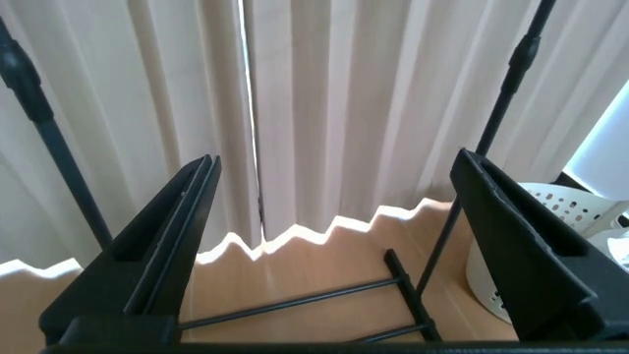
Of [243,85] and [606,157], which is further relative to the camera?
[606,157]

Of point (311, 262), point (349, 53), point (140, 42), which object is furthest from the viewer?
point (311, 262)

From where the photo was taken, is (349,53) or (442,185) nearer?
(349,53)

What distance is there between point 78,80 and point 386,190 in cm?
102.3

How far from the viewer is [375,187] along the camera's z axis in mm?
1176

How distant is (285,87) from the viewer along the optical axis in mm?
872

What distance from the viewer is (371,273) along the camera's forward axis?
111.9cm

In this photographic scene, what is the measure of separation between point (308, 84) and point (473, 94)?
569 mm

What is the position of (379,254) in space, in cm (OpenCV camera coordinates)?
(25.4, 30.0, 118.7)

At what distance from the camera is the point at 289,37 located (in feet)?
2.619

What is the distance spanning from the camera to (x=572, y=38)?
0.989 m

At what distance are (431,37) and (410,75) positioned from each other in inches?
4.49

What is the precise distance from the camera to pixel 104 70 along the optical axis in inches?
28.49

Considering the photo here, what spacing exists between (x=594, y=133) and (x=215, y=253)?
5.252 ft

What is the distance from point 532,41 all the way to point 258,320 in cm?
95.5

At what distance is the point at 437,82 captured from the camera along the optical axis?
0.988 metres

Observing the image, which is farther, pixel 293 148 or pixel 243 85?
pixel 293 148

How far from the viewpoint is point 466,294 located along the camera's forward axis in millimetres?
1064

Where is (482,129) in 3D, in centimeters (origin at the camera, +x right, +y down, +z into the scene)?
(60.5, -15.4, 113.4)

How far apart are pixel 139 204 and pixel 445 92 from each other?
3.281 feet

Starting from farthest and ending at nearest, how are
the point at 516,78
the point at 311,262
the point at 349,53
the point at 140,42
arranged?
the point at 311,262, the point at 349,53, the point at 140,42, the point at 516,78

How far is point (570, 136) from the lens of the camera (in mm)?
1300

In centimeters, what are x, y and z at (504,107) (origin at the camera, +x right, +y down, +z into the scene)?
(35.0, -11.8, 57.9)
